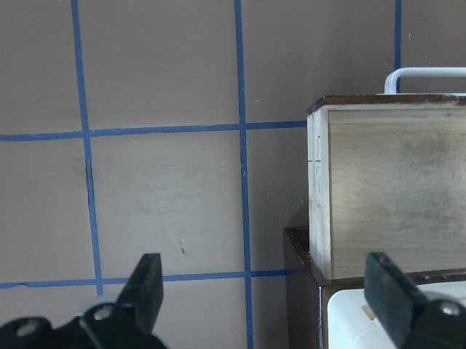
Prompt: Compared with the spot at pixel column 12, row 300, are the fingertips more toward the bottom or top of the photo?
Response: top

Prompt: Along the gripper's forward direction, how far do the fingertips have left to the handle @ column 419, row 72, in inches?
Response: 9.6 inches

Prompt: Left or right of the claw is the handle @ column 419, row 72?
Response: right

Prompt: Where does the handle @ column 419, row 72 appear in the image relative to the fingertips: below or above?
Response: above

